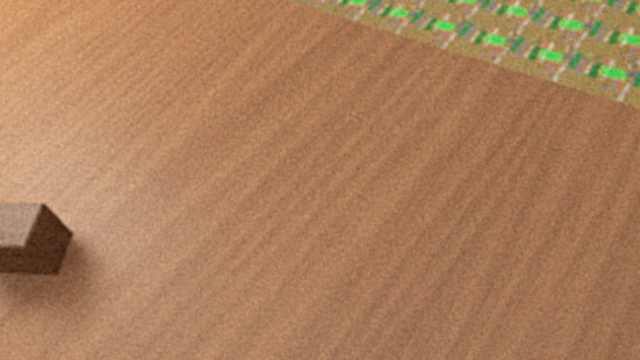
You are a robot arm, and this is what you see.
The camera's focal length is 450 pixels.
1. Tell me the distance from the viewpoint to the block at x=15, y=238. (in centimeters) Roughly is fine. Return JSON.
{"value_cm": 22}
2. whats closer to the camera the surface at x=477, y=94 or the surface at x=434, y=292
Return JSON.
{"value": "surface at x=434, y=292"}
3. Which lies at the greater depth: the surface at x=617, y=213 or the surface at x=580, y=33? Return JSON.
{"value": "surface at x=580, y=33"}
